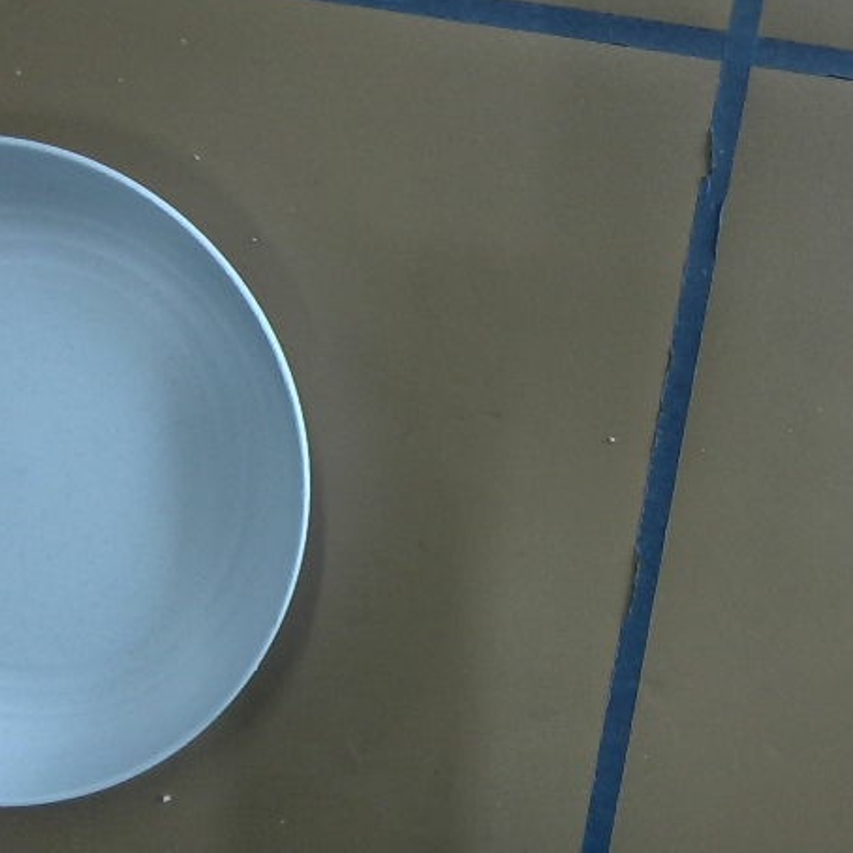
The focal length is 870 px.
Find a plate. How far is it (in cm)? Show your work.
Pixel: (123, 459)
Opposite edges: (124, 177), (124, 780)
Span in pixels = 780 − 177 = 603 px
True span ≈ 20.8 cm
Distance = focal length × true span / span in pixels = 870 × 20.8 / 603 = 30.0 cm
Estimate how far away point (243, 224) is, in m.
0.309
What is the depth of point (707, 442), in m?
0.309
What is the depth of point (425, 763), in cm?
32.1
